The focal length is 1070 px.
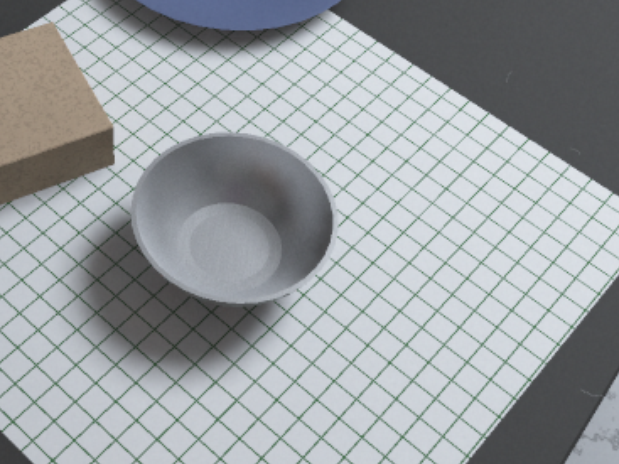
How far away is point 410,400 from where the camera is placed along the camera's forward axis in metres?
0.611

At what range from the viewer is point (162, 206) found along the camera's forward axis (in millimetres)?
639

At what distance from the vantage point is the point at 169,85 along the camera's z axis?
0.716 meters

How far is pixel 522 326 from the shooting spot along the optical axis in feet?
2.131

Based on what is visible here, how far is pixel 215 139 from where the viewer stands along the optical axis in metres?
0.647

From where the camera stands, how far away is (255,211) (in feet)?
2.172
